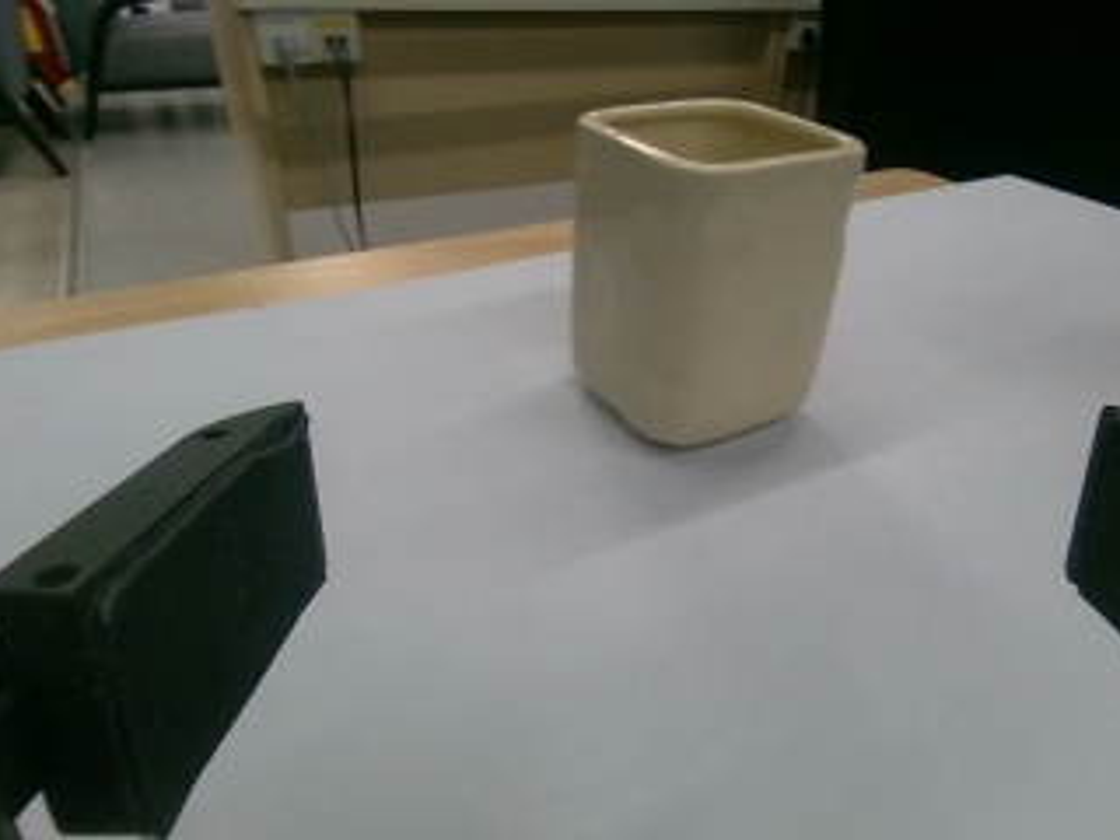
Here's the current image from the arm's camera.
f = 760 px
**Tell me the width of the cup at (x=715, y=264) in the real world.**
I'd say 95 mm.

